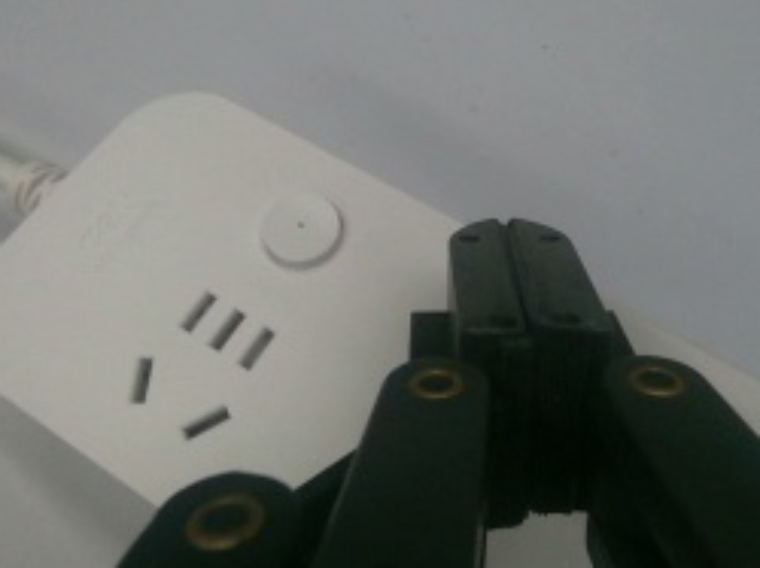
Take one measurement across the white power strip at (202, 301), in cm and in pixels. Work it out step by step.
True span ≈ 6.4 cm
Edges: (101, 462), (303, 144)
Span in pixels = √((303 − 101)² + (462 − 144)²) = 377 px
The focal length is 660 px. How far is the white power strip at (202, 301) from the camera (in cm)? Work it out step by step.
Distance = focal length × true span / span in pixels = 660 × 6.4 / 377 = 11.2 cm
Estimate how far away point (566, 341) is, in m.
0.07
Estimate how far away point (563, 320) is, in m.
0.08
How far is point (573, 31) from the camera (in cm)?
18.1
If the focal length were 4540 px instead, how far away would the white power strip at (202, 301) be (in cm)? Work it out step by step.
Distance = focal length × true span / span in pixels = 4540 × 6.4 / 377 = 77.1 cm
